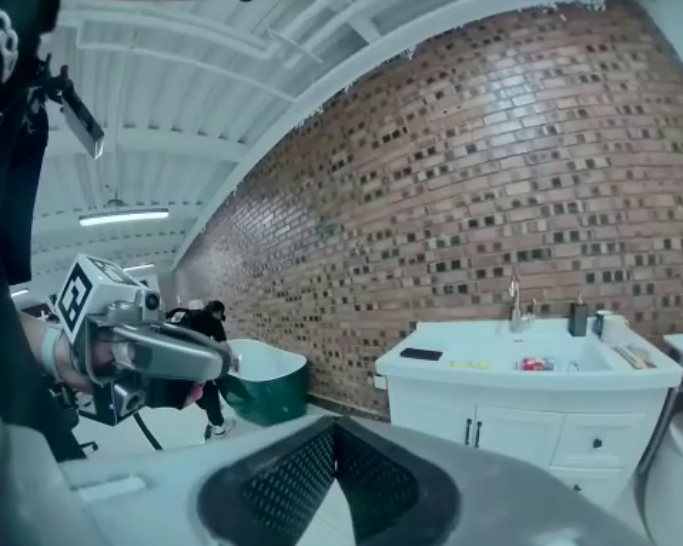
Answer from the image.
<question>I'm trying to figure out if the doors at (496, 435) or the spot at pixel (464, 138) is closer to the camera. Which?</question>
<answer>The doors at (496, 435).</answer>
<question>Less than 450 centimetres between the lens and the spot at pixel (241, 287)? Reply YES or NO.</question>
<answer>YES.</answer>
<question>Depth estimate for the spot at pixel (438, 238), please. No need to be exact. Spell it out.</question>
<answer>One hundred six centimetres.</answer>
<question>The spot at pixel (303, 314) and the spot at pixel (258, 295): which is further from the camera?</question>
<answer>The spot at pixel (258, 295).</answer>
<question>Quick one: the spot at pixel (407, 208) nearer the lens than the spot at pixel (190, 257)? Reply YES or NO.</question>
<answer>YES.</answer>
<question>How far apart, point to point, are the spot at pixel (438, 238) and the doors at (496, 435)? No need to be exact. Spell it out.</question>
<answer>Ninety centimetres.</answer>
<question>Work out how far the spot at pixel (464, 138) is from the spot at pixel (407, 208). No need to be exact. Spell it out.</question>
<answer>Forty-six centimetres.</answer>
